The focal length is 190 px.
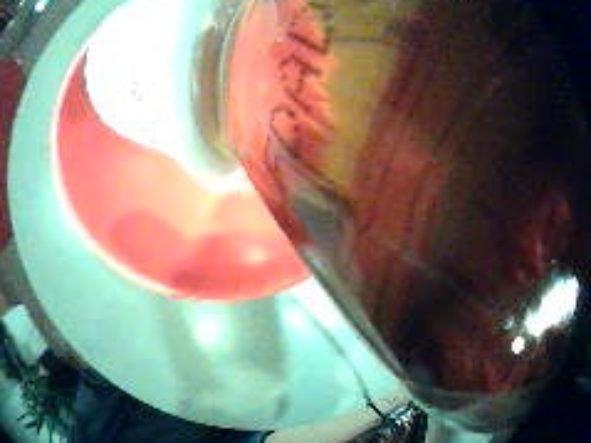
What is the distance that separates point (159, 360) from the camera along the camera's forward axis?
0.506 ft

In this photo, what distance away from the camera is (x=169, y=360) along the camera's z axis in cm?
15.8

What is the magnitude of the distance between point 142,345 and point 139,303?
61 millimetres

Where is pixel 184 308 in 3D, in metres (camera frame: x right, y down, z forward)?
(-0.104, 0.086, 0.156)

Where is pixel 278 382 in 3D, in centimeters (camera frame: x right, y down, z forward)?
(-1.6, 21.6, 21.1)

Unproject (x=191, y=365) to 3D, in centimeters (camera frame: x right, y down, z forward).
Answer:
(-11.1, 16.8, 16.7)

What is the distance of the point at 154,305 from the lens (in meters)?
0.15

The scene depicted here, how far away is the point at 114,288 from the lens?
0.425 ft

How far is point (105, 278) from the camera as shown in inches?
4.90

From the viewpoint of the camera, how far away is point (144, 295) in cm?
14.1

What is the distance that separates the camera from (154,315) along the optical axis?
0.15m

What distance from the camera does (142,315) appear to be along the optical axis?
0.471 ft

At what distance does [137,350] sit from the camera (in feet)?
0.48
